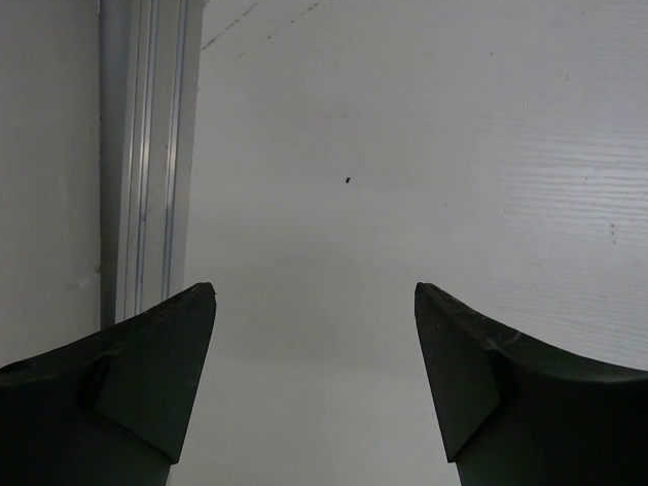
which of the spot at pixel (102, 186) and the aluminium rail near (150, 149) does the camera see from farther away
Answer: the spot at pixel (102, 186)
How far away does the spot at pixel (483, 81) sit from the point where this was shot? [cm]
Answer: 26.3 centimetres
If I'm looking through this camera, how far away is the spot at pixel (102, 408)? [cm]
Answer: 7.6 centimetres
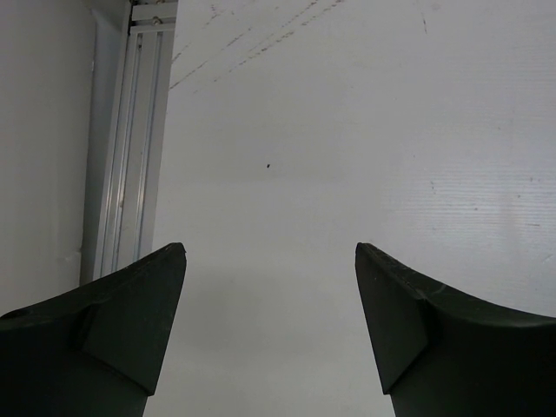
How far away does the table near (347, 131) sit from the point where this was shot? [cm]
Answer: 36.4 centimetres
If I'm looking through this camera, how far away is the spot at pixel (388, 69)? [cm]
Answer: 36.2 centimetres
